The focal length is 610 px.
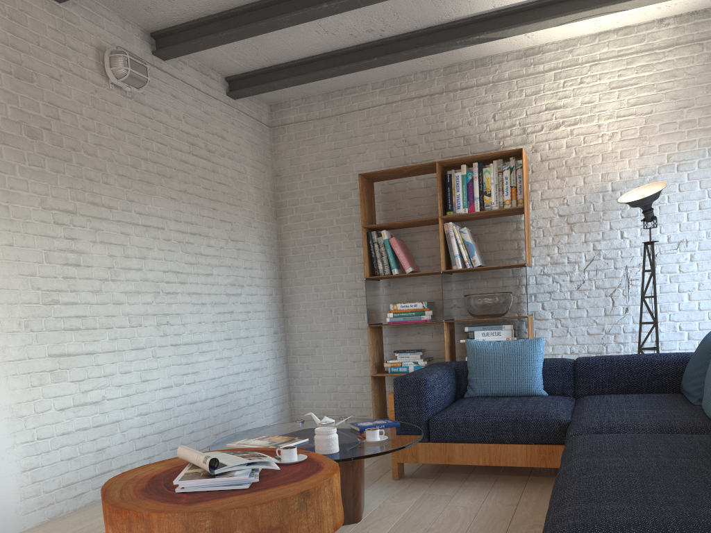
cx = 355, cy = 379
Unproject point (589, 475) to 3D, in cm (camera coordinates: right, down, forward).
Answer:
(80, 33, 206)

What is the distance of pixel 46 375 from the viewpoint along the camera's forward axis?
10.9 ft

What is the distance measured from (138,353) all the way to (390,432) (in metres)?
1.90

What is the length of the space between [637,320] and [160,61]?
13.2ft

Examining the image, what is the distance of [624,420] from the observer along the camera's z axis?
2943mm

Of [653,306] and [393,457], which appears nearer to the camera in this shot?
[393,457]

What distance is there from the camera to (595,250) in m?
4.78

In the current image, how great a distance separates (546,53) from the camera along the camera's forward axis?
4.74 metres

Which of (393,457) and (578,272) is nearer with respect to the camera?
(393,457)

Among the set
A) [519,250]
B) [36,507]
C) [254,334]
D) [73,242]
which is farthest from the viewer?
[254,334]

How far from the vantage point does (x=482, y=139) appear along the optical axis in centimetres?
500

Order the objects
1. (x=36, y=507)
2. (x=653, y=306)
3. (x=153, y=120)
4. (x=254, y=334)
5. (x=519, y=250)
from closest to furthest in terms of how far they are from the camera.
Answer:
1. (x=36, y=507)
2. (x=153, y=120)
3. (x=653, y=306)
4. (x=519, y=250)
5. (x=254, y=334)

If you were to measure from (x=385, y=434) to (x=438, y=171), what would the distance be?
2.64m

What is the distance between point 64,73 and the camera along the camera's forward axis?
349cm

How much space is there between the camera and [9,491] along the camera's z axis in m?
3.11

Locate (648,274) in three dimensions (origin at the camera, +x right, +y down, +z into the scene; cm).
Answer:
(226, -81, 466)

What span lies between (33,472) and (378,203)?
3.55 meters

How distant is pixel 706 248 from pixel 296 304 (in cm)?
345

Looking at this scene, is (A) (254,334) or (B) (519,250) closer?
(B) (519,250)

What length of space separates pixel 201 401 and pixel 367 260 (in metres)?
1.81

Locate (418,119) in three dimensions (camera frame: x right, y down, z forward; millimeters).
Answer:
(537, -2223, 5169)

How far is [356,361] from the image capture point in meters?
5.65

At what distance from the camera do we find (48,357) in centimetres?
335
